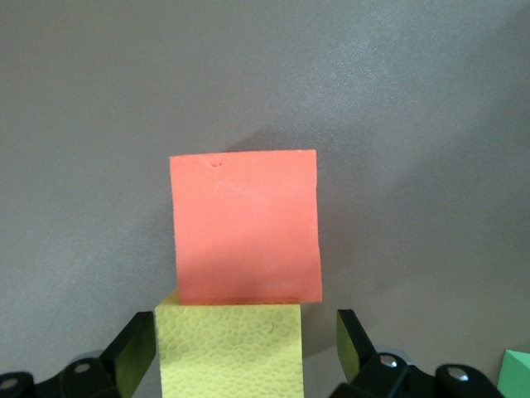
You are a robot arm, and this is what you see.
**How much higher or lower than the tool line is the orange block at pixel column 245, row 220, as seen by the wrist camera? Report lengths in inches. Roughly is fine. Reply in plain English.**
That's 2in up, gripper frame.

